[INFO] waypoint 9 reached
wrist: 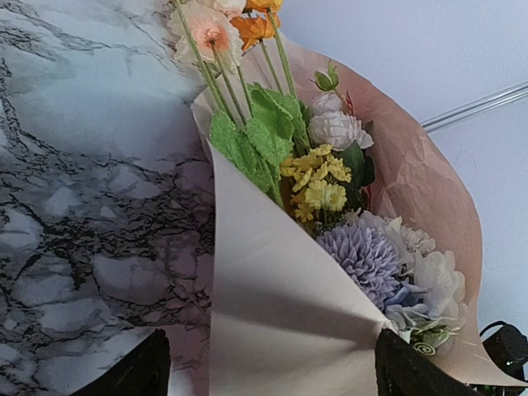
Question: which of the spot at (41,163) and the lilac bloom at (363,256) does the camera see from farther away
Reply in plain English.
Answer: Between the spot at (41,163) and the lilac bloom at (363,256), the more distant from the lens is the lilac bloom at (363,256).

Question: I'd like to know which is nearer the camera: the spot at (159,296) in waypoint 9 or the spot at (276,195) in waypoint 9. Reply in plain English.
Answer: Of the spot at (159,296) in waypoint 9 and the spot at (276,195) in waypoint 9, the shallower in depth is the spot at (159,296) in waypoint 9.

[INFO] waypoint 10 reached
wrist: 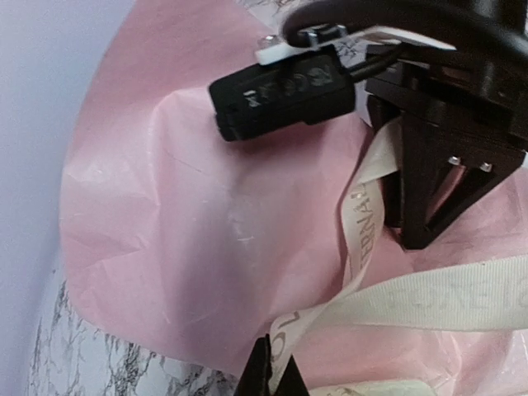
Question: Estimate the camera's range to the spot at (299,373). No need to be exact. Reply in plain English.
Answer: The distance between the lens and the spot at (299,373) is 7 centimeters.

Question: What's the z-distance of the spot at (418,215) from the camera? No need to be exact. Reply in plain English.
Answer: In this image, the depth of the spot at (418,215) is roughly 12 centimeters.

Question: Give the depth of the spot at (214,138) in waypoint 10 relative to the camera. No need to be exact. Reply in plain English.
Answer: The distance from the camera to the spot at (214,138) in waypoint 10 comes out to 12 centimeters.

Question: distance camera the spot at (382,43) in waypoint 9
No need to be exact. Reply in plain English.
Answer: The spot at (382,43) in waypoint 9 has a depth from the camera of 43 centimeters.

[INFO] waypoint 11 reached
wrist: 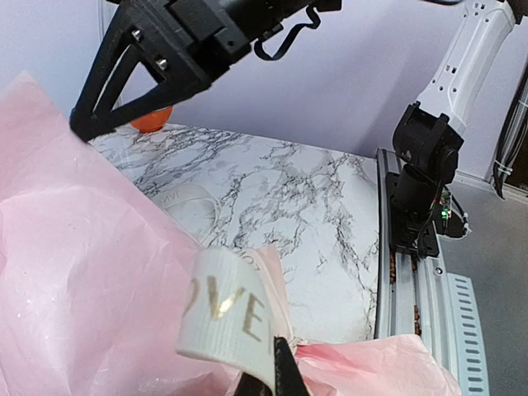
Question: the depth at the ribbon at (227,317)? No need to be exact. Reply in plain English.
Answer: From the lens, the ribbon at (227,317) is about 6 centimeters away.

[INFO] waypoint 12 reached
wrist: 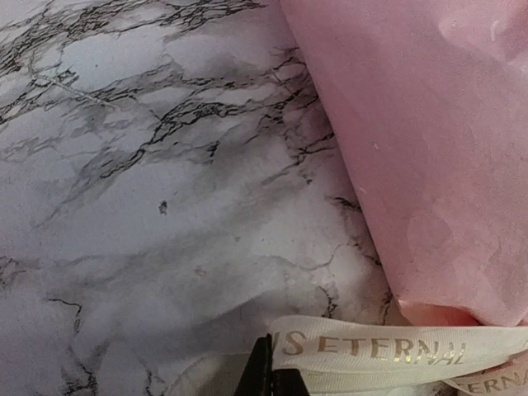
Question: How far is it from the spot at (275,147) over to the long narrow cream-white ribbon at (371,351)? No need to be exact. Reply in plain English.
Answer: The real-world distance between the spot at (275,147) and the long narrow cream-white ribbon at (371,351) is approximately 9 centimeters.

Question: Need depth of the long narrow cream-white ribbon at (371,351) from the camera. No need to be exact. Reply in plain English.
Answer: From where the picture was taken, the long narrow cream-white ribbon at (371,351) is about 8 centimeters away.

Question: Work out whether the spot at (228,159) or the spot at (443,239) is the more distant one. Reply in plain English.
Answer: Of the spot at (228,159) and the spot at (443,239), the one with the larger depth is the spot at (228,159).

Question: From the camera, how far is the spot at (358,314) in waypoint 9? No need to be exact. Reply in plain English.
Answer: In camera coordinates, the spot at (358,314) in waypoint 9 has a depth of 10 centimeters.

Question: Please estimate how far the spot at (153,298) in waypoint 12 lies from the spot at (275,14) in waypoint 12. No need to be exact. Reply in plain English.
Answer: The segment joining the spot at (153,298) in waypoint 12 and the spot at (275,14) in waypoint 12 has a length of 17 centimeters.

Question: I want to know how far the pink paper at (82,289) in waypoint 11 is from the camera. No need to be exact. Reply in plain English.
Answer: The distance from the camera to the pink paper at (82,289) in waypoint 11 comes out to 11 centimeters.

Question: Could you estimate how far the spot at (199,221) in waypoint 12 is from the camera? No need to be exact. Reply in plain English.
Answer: By my estimate, the spot at (199,221) in waypoint 12 is 10 centimeters from the camera.

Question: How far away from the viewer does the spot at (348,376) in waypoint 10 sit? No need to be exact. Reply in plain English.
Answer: The spot at (348,376) in waypoint 10 appears at a camera distance of 12 centimeters.

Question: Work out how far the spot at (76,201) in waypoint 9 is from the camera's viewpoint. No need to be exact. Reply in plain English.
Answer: Relative to the camera, the spot at (76,201) in waypoint 9 sits at a depth of 11 centimeters.

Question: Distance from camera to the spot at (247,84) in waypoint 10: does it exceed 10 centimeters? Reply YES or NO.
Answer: NO

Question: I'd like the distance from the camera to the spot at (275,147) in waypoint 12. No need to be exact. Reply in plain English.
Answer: Relative to the camera, the spot at (275,147) in waypoint 12 sits at a depth of 12 centimeters.

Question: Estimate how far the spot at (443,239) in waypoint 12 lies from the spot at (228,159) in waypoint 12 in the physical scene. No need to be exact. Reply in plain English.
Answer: The estimated distance from the spot at (443,239) in waypoint 12 to the spot at (228,159) in waypoint 12 is 9 centimeters.

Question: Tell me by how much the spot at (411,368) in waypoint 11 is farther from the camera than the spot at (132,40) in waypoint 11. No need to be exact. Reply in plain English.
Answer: Taking the spot at (132,40) in waypoint 11 as the reference, the spot at (411,368) in waypoint 11 is farther away by 4 centimeters.

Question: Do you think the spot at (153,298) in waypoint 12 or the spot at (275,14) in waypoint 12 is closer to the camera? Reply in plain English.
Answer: When the spot at (153,298) in waypoint 12 and the spot at (275,14) in waypoint 12 are compared by distance to the camera, the closer is the spot at (153,298) in waypoint 12.

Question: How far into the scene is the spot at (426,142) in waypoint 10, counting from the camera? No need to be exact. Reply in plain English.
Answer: The depth of the spot at (426,142) in waypoint 10 is 9 centimeters.

